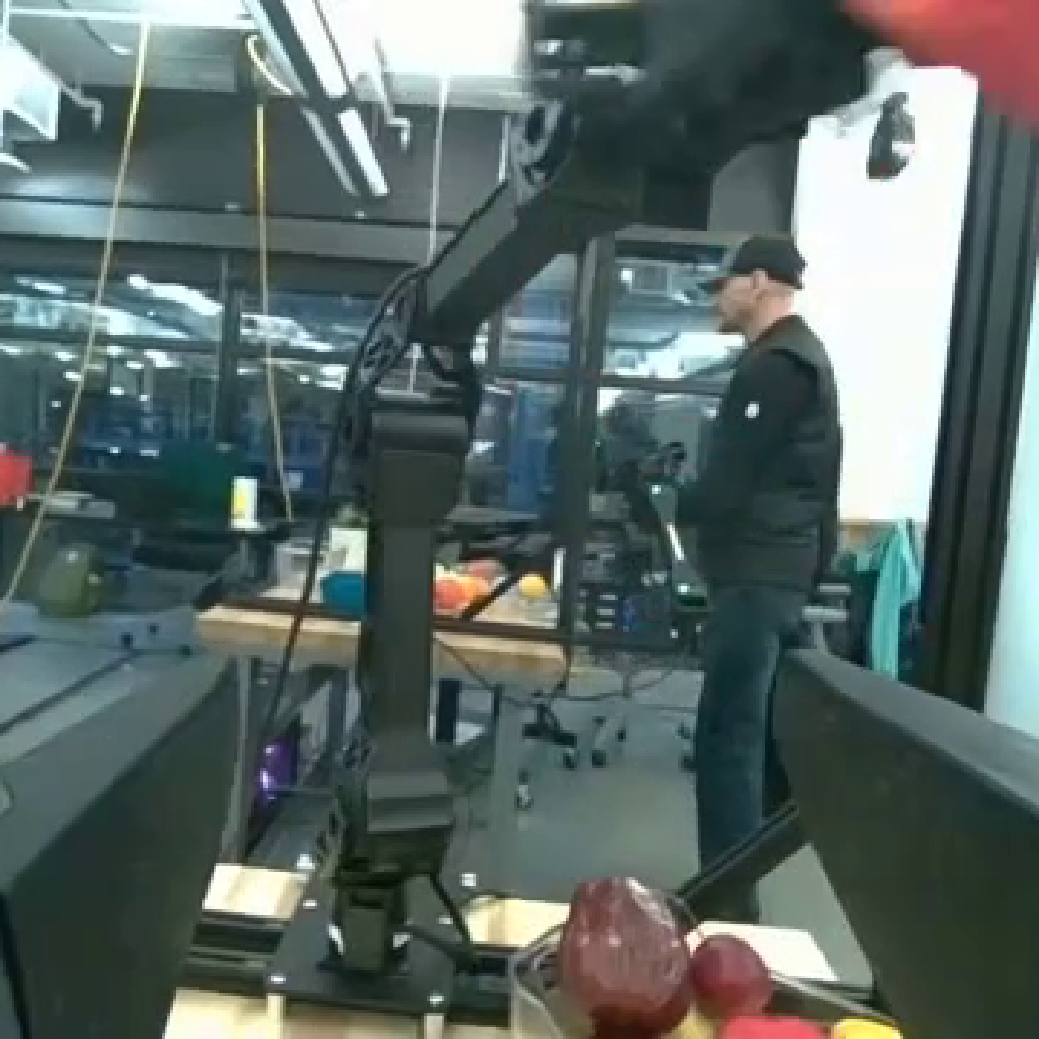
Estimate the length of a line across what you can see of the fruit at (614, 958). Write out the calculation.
Physical size: about 7.2 cm
Edge pixels: (558, 958), (688, 958)
Size in the image = 688 - 558 = 130 px
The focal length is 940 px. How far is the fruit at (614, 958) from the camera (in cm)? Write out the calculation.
Distance = focal length * physical size / size in the image = 940 * 7.2 / 130 = 52.1 cm
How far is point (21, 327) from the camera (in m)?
4.712
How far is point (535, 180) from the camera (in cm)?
44.7
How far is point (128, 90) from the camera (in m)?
4.611
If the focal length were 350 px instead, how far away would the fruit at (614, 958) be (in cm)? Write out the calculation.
Distance = focal length * physical size / size in the image = 350 * 7.2 / 130 = 19.4 cm
